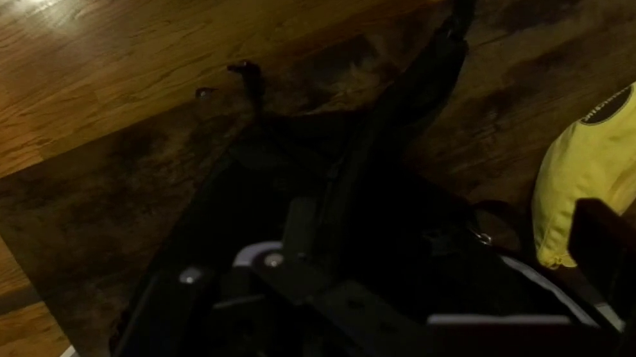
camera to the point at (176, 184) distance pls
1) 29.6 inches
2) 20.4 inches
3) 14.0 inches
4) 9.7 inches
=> 2)
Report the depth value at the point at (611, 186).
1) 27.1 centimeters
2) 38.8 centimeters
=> 2)
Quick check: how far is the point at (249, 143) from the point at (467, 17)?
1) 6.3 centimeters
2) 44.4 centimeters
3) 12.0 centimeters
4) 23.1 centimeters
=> 4)
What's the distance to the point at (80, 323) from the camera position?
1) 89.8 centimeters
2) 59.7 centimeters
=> 2)
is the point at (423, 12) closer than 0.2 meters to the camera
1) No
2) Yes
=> 1)
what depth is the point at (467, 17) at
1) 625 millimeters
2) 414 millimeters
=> 2)
